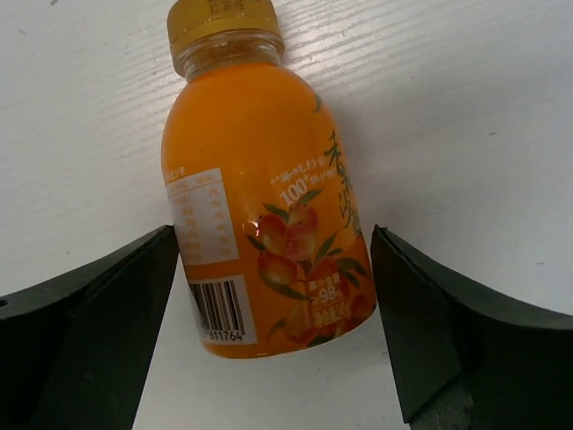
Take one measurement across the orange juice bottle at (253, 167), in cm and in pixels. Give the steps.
Actual span ≈ 5.5 cm
Opposite edges: (166, 188), (341, 147)
Span in pixels = sqrt((341 - 166)^2 + (188 - 147)^2) = 180 px
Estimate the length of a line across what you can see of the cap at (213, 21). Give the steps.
Actual span ≈ 3.5 cm
Opposite edges: (167, 26), (276, 15)
Span in pixels = sqrt((276 - 167)^2 + (26 - 15)^2) = 110 px
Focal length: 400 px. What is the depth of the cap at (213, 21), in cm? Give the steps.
Distance from the camera = focal length * actual span / span in pixels = 400 * 3.5 / 110 = 12.7 cm
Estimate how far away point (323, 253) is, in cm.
11.1
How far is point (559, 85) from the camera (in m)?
0.162
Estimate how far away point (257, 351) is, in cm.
10.9
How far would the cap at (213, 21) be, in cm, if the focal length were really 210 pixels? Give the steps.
Distance from the camera = focal length * actual span / span in pixels = 210 * 3.5 / 110 = 6.7 cm
